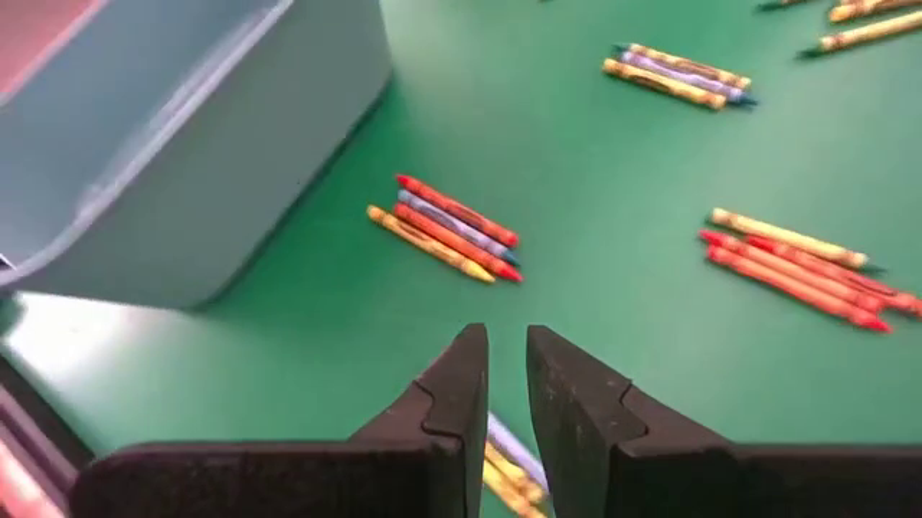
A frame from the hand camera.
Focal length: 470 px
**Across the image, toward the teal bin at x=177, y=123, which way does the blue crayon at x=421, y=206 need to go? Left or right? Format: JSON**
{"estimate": "left"}

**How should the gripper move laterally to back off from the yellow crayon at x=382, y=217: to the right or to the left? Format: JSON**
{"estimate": "right"}

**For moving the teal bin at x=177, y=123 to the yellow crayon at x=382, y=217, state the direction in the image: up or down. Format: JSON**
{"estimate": "down"}

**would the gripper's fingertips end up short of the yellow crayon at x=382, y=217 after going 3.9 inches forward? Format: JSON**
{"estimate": true}

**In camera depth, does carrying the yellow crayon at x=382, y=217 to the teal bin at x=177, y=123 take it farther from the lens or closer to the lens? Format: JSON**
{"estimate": "closer"}

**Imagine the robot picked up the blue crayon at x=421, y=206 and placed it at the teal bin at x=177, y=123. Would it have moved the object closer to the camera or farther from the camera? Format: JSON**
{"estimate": "closer"}

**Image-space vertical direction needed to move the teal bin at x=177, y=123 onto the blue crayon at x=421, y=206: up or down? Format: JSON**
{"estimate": "down"}

